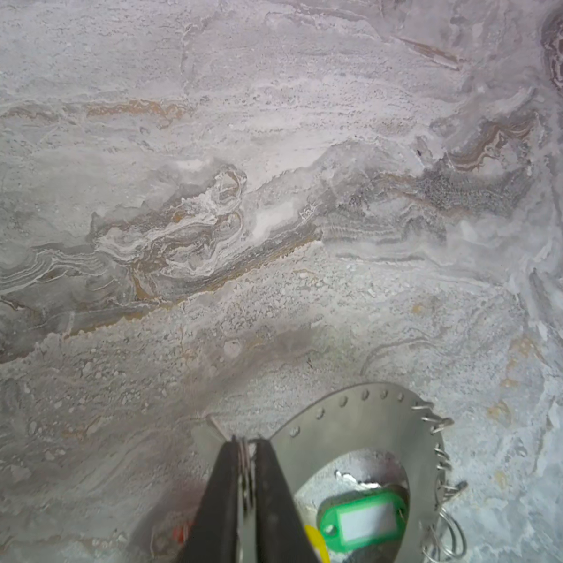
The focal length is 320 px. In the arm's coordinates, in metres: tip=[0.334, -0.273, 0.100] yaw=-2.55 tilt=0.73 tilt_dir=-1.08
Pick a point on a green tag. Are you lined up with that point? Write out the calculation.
Green tag: pixel (364, 521)
Going straight down, the gripper lands at: (230, 415)
Error right in the image: about 0.072 m
Error up in the image: about -0.051 m
Image right, in the arm's axes = (cos(yaw), sin(yaw)) = (cos(-2.55), sin(-2.55)) = (-0.830, -0.558)
Image up, in the arm's axes = (-sin(yaw), cos(yaw)) = (0.558, -0.830)
Move = error right * image right + error up * image up = 0.072 * (-0.830, -0.558) + (-0.051) * (0.558, -0.830) = (-0.088, 0.002) m
Goal = tip + move = (0.334, -0.273) + (-0.088, 0.002) = (0.246, -0.271) m
Length of the move = sqrt((-0.088)^2 + 0.002^2) = 0.088 m
Lined up (within 0.02 m)? 0.088 >= 0.02, so no
